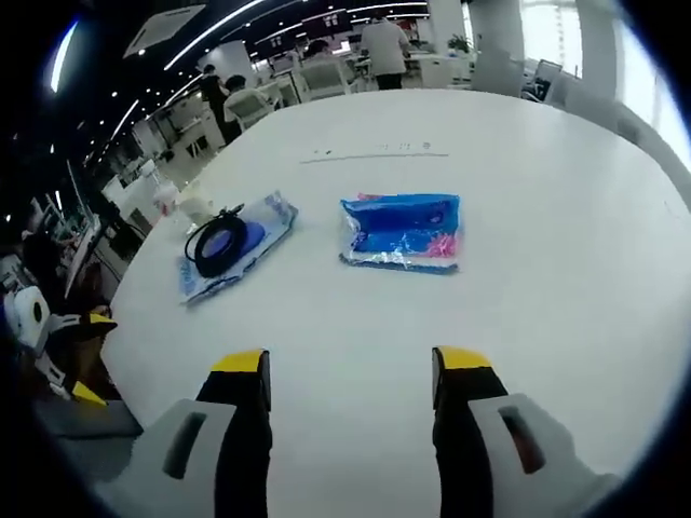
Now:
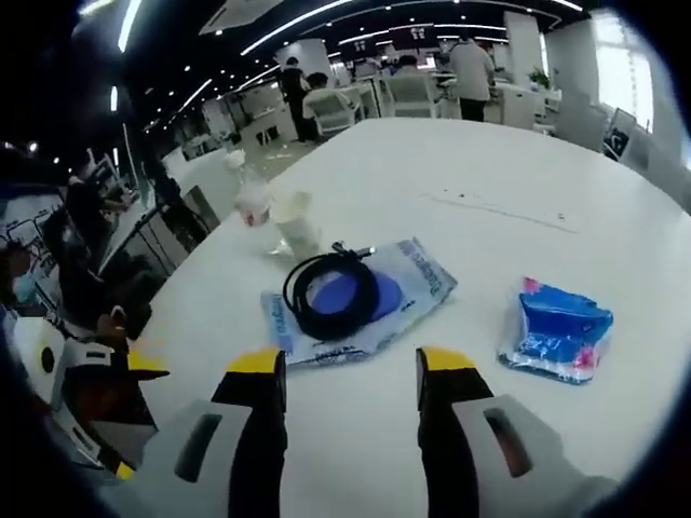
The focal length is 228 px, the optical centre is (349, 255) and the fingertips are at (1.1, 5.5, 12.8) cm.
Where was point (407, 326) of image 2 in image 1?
[264, 250]
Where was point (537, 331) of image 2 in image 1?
[373, 231]
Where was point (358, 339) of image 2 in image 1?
[234, 269]
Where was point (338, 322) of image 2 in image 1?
[221, 261]
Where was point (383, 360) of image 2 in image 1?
[251, 280]
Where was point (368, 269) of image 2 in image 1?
[242, 221]
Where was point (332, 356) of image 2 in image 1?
[216, 284]
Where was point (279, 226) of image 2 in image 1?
[181, 208]
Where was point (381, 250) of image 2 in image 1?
[252, 207]
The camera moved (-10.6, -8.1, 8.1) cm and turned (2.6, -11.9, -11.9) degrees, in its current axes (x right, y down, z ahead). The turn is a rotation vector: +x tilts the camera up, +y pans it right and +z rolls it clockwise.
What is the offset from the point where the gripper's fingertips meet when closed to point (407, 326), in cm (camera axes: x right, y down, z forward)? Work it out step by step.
Same point in image 1: (264, 250)
Lens distortion: too large to triangulate
Estimated depth ≈ 22.0 cm
Right of the camera ≈ 6.0 cm
Down from the camera ≈ 7.2 cm
Offset = (right, down, depth) - fingertips = (6.0, 7.2, 22.0) - (1.1, 5.5, 12.8) = (4.9, 1.7, 9.2) cm
Between the fingers? no
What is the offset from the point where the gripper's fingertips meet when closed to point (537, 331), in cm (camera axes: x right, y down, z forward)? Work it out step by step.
Same point in image 1: (373, 231)
Lens distortion: too large to triangulate
Estimated depth ≈ 16.3 cm
Right of the camera ≈ 19.1 cm
Down from the camera ≈ 7.7 cm
Offset = (right, down, depth) - fingertips = (19.1, 7.7, 16.3) - (1.1, 5.5, 12.8) = (18.0, 2.2, 3.5) cm
Between the fingers? no
